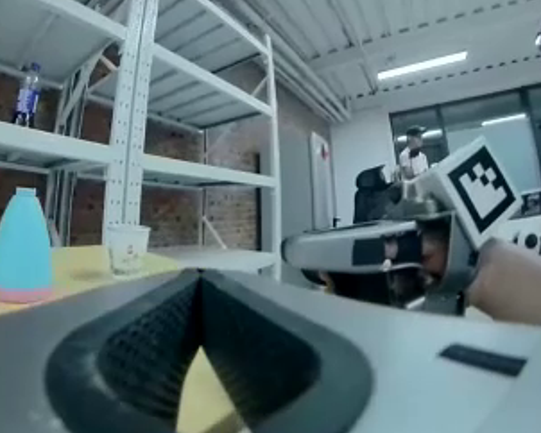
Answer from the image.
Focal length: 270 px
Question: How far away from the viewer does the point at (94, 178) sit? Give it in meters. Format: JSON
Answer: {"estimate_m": 1.184}

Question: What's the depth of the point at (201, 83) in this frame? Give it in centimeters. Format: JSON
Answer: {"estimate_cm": 106.8}

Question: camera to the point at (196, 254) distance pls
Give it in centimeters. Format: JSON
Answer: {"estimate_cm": 145.4}

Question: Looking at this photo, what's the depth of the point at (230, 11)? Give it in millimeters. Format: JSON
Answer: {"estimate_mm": 1840}

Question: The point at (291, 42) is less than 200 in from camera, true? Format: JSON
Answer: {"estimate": true}

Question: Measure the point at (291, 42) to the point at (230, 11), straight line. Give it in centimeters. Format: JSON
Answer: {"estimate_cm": 127.0}

